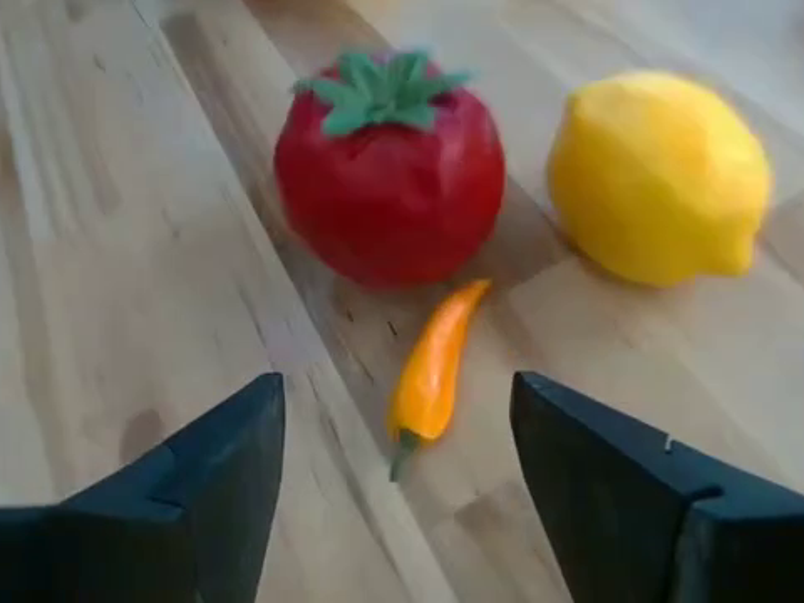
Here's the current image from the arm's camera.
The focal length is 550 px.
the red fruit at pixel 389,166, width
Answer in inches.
2.5
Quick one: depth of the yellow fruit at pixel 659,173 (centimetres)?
13.5
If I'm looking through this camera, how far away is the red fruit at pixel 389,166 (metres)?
0.129
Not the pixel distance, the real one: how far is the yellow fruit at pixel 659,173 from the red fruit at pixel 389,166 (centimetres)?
6.8
